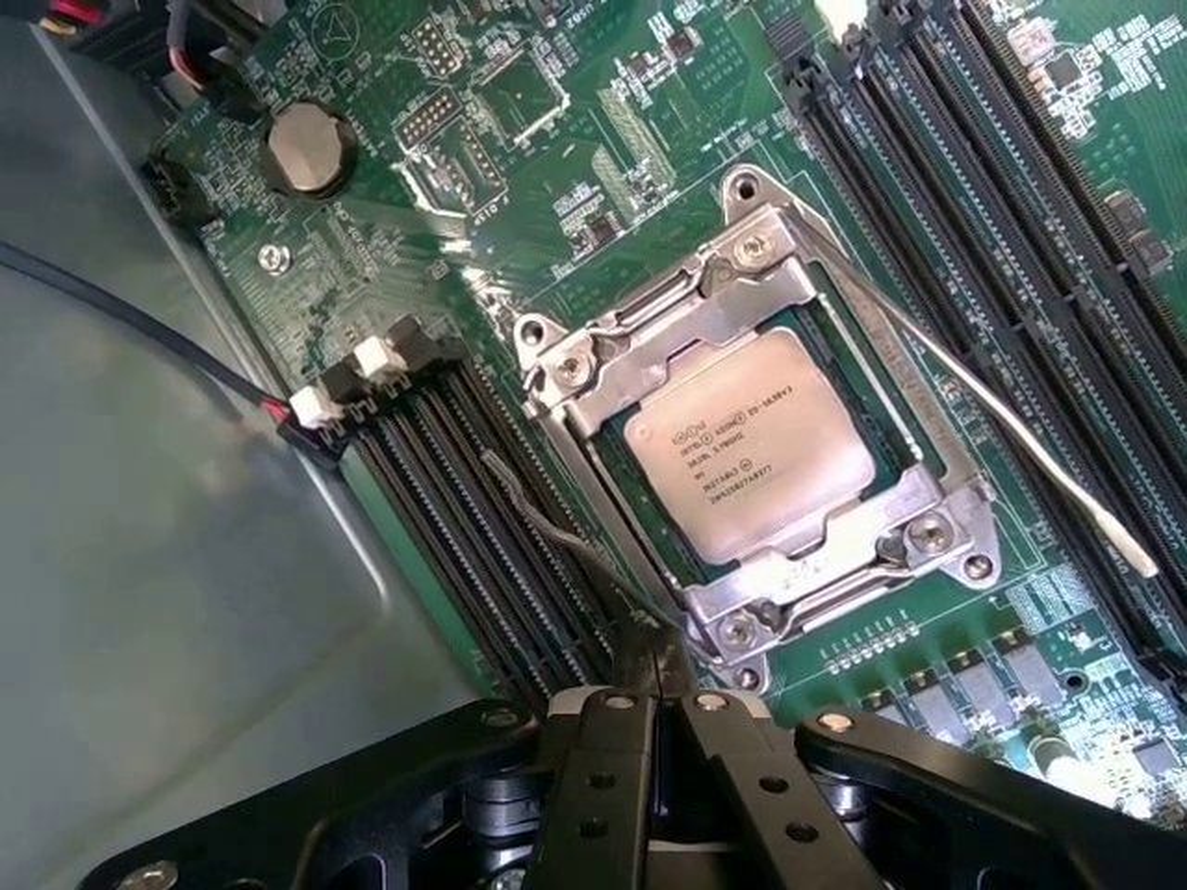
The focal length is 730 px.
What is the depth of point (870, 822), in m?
0.093
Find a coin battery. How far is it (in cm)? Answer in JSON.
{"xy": [306, 143], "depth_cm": 17.0}
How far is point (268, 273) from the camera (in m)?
0.183
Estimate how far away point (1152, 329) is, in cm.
13.8
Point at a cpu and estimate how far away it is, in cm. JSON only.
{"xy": [746, 444], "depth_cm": 15.4}
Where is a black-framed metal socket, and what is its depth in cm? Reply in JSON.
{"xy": [789, 251], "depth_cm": 14.7}
